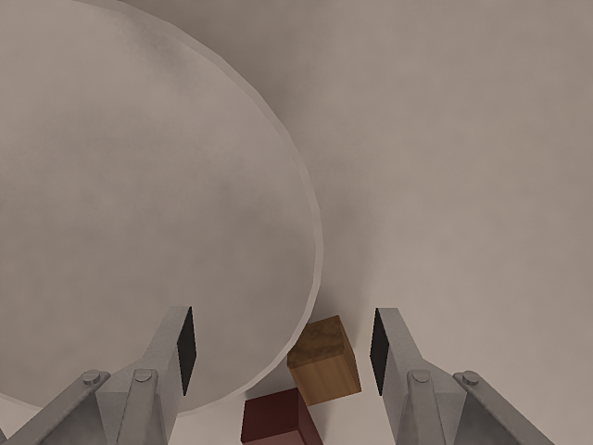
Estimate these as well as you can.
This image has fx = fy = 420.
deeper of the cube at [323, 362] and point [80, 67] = the cube at [323, 362]
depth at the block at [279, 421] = 0.224 meters
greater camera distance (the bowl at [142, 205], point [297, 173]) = the bowl at [142, 205]
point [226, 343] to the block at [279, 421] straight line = 0.059 meters
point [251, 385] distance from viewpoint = 0.188 meters
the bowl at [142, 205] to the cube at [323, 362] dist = 0.112 meters
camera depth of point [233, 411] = 0.250 meters
